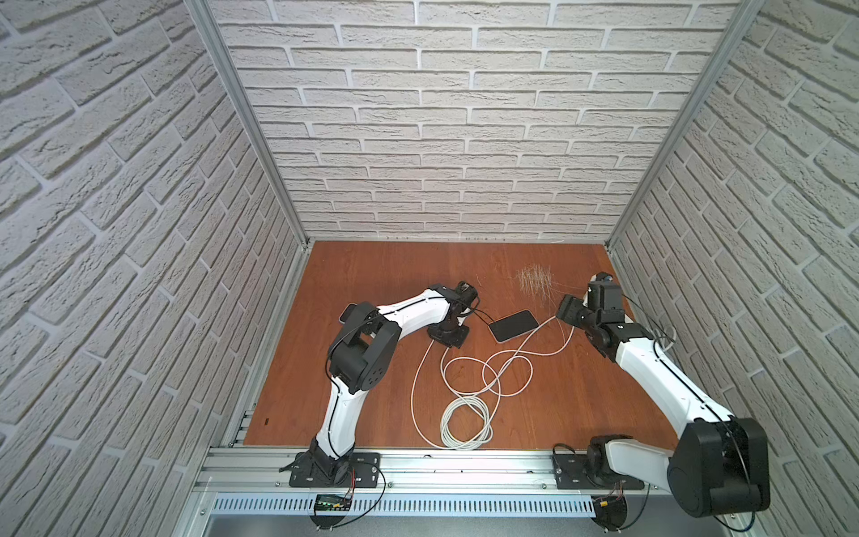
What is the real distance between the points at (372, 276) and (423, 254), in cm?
19.7
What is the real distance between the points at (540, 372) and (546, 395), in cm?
6.4
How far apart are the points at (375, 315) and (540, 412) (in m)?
0.548
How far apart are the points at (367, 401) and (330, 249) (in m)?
0.594
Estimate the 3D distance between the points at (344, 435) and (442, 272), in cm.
62.7
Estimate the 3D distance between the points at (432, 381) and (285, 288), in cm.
63.4
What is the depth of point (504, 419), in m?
0.833
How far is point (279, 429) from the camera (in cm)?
81.5
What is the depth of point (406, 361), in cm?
93.2
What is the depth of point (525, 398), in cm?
86.7
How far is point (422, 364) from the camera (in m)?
0.921
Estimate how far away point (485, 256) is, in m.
1.184
